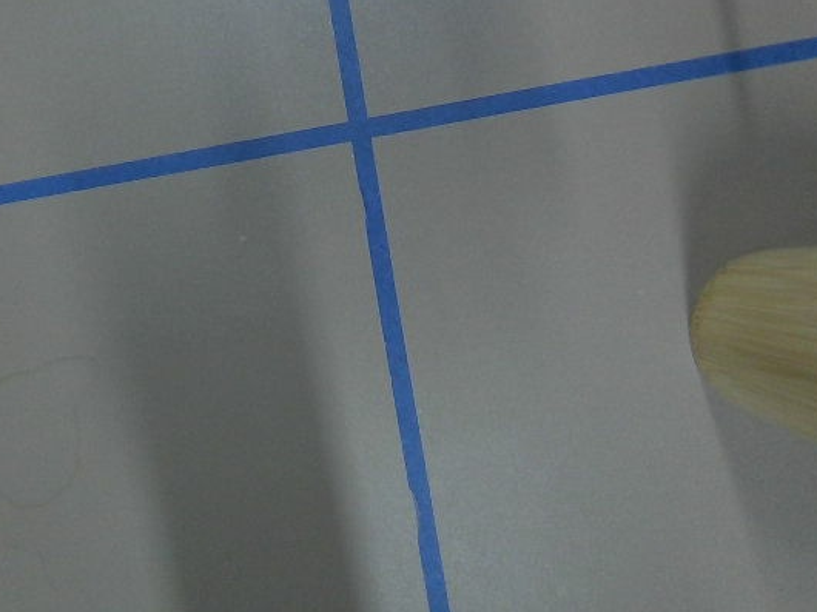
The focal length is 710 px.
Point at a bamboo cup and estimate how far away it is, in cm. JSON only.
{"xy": [779, 316], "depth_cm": 26.4}
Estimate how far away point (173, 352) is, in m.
0.364
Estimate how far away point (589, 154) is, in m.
0.351
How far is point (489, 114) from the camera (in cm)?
35.4
